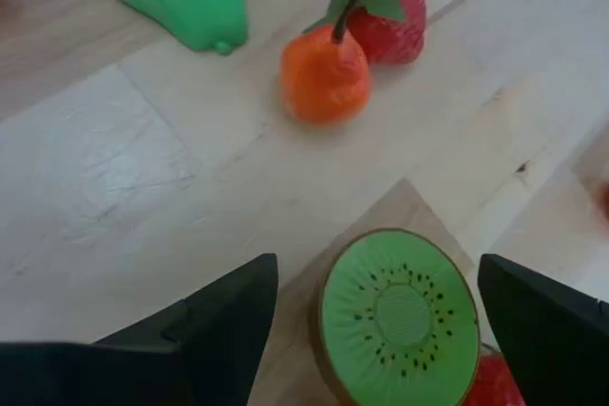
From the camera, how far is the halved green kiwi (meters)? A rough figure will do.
0.09
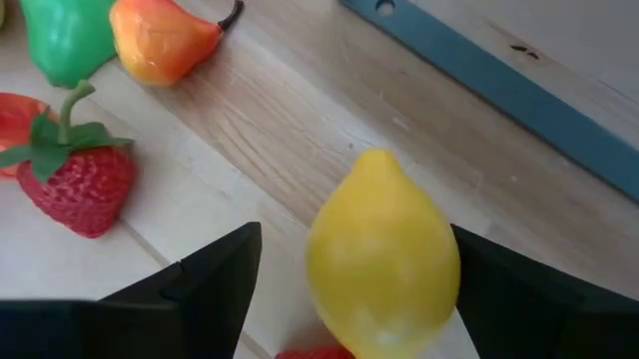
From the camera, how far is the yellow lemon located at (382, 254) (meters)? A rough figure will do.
0.08
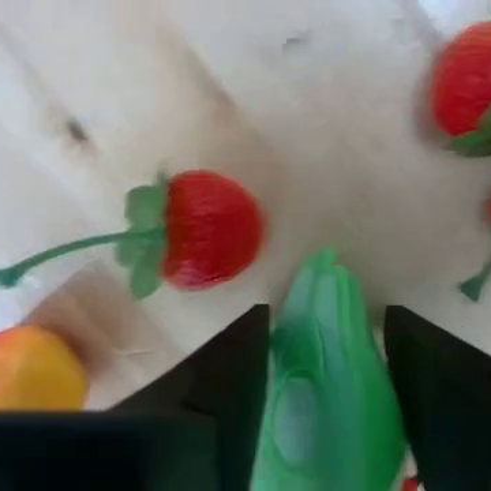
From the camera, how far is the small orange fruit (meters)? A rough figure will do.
0.10
